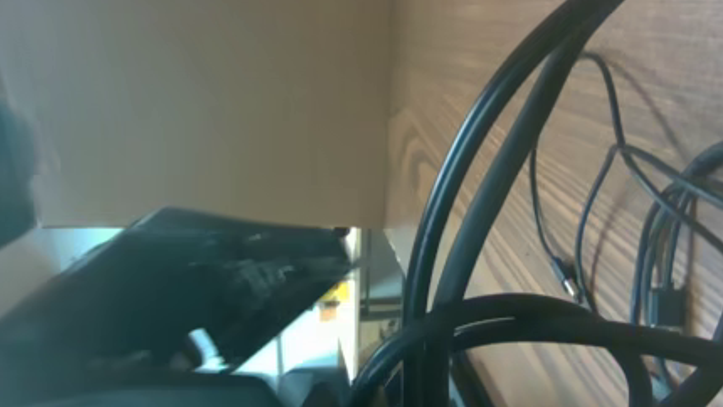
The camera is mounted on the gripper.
Q: The point at (x=609, y=248) vs the point at (x=478, y=286): is the first one farther from the camera? Return a boolean.
A: False
Q: The point at (x=384, y=200) vs the point at (x=686, y=273): is the first one farther from the camera? Return a boolean.
A: True
Q: The point at (x=696, y=111) vs the point at (x=464, y=9): is the first one farther from the camera? Return a boolean.
A: False
Q: Tell me the distance from the camera to the point at (x=374, y=41).
A: About 82.0 cm.
Q: What's the length of the vector from the point at (x=374, y=41) to the point at (x=464, y=9)?
A: About 32.9 cm.
